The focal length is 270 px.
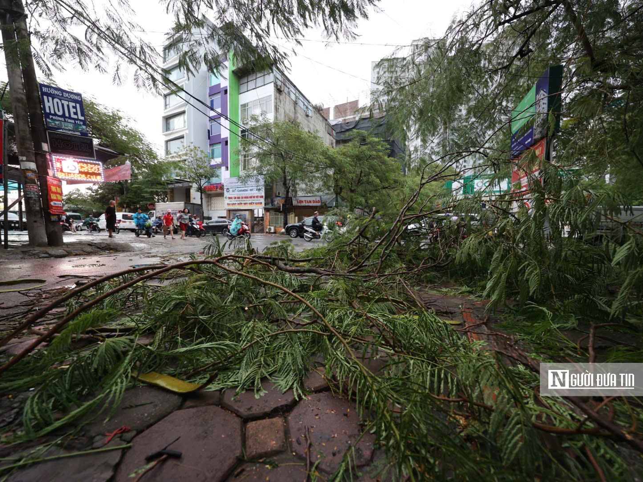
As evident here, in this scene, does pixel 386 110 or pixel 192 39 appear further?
pixel 386 110

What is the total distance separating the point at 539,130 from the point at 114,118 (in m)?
18.6

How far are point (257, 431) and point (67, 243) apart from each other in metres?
9.27

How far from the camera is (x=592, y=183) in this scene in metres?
1.64

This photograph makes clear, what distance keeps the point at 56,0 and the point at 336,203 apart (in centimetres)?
1384

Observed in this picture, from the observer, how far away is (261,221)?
915 inches

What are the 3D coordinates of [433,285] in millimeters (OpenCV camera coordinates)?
(1251, 493, 2957)

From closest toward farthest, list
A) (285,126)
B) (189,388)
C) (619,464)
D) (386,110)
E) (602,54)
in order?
(619,464) → (189,388) → (602,54) → (386,110) → (285,126)

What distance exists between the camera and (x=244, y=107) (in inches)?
913

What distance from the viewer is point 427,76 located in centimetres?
378

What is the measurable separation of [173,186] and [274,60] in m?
28.8

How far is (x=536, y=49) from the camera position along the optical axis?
3.56 m

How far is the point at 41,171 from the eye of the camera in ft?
21.5

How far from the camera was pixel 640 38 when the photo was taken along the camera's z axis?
281 cm

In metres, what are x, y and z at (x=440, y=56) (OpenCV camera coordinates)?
(1.60, -2.48, 3.57)

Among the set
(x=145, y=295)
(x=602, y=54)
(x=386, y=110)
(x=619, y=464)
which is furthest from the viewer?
(x=386, y=110)

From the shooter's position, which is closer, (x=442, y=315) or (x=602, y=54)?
(x=442, y=315)

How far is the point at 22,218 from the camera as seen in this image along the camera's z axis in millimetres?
18062

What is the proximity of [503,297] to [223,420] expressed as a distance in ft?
5.33

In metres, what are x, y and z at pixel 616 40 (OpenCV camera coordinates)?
(3.43, -2.33, 3.05)

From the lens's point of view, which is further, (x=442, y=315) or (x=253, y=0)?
(x=253, y=0)

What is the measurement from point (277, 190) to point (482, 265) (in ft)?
74.8

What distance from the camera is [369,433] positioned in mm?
861
